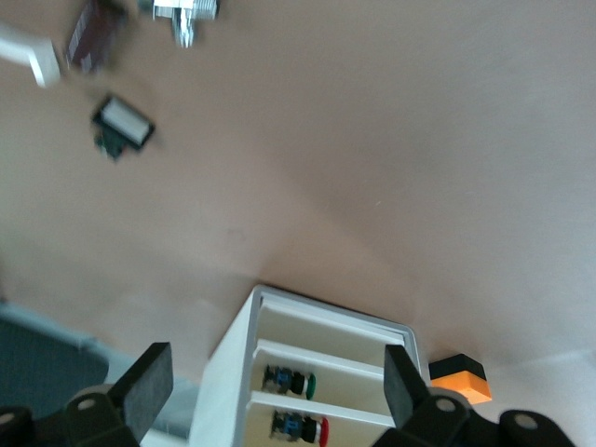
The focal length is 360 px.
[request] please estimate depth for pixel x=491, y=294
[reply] 52.2 cm
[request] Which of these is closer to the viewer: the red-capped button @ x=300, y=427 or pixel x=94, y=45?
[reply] Pixel x=94, y=45
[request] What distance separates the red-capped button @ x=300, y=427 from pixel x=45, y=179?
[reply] 45.0 cm
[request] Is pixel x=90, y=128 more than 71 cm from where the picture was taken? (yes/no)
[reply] No
